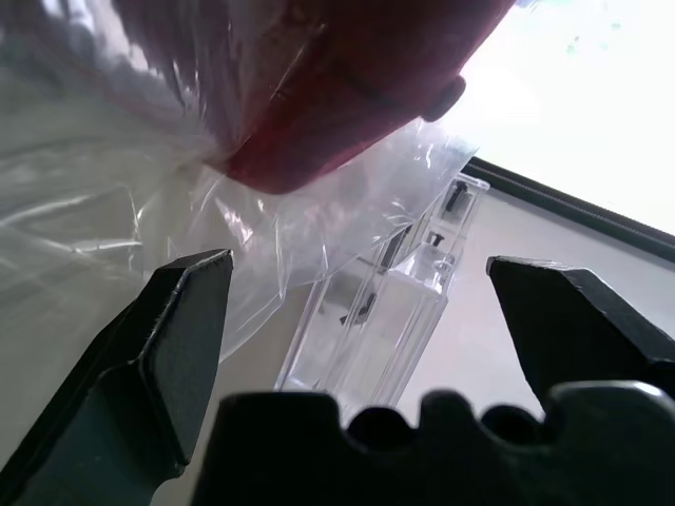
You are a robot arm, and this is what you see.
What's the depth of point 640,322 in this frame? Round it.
7 centimeters.
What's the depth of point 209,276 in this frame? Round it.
9 centimeters.
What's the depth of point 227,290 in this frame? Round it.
10 centimeters.
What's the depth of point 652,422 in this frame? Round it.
5 centimeters.
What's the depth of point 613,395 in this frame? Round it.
5 centimeters.
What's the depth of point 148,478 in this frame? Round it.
7 centimeters.
